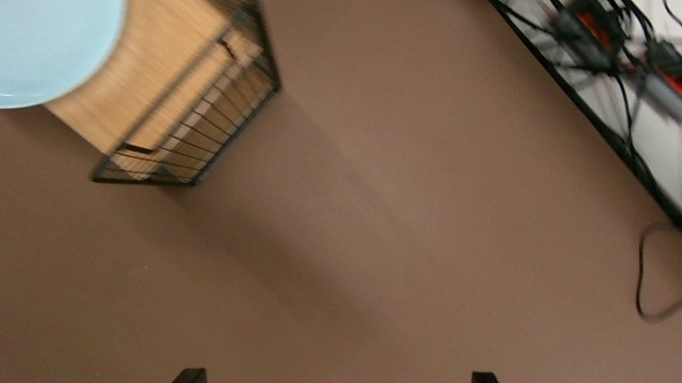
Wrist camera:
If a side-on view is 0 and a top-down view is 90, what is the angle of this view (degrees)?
87 deg

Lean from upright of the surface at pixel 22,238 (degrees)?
90 deg

